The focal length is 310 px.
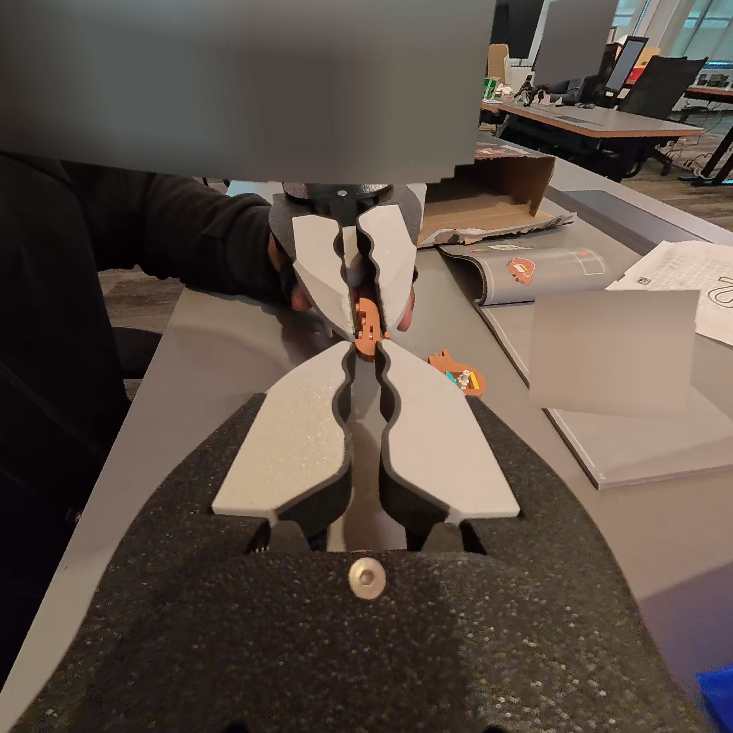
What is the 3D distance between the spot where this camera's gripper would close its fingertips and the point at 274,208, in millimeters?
116

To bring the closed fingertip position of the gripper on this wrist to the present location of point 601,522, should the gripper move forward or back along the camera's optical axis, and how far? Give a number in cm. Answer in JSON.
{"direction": "forward", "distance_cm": 3.0}

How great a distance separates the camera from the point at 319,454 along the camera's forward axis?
0.075 metres

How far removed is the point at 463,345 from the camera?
0.276 metres

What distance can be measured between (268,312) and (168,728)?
0.298 m

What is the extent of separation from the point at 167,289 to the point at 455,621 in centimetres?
207.8

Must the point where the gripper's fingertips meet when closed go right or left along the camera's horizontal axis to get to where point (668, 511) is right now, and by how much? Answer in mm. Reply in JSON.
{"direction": "right", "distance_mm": 176}

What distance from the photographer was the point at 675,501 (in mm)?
183

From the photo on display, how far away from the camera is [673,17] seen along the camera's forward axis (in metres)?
4.479

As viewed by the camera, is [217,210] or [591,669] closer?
[591,669]

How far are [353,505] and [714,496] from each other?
217 millimetres

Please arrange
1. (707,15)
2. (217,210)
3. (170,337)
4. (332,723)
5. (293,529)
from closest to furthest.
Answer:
(332,723) → (293,529) → (170,337) → (217,210) → (707,15)

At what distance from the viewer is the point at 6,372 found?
15.7cm

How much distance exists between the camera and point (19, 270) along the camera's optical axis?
178 millimetres

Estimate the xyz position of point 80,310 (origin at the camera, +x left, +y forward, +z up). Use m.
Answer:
(0.203, 0.218, 0.039)

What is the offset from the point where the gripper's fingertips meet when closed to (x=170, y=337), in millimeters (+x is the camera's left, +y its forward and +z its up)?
(178, 136, 17)

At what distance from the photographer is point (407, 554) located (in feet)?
0.174

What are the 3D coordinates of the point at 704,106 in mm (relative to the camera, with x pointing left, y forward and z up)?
(-3948, 3592, 3039)

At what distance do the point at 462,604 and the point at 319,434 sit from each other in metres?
0.047

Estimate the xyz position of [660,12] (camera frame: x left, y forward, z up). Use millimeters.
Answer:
(-4301, 4503, 5184)

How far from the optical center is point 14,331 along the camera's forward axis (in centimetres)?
16.6

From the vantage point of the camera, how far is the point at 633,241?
429 mm

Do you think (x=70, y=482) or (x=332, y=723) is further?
(x=70, y=482)

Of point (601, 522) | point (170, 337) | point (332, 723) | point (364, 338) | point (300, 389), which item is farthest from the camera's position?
point (170, 337)

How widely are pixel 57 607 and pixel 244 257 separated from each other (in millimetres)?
266

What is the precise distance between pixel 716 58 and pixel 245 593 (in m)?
7.785

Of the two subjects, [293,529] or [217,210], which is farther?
[217,210]
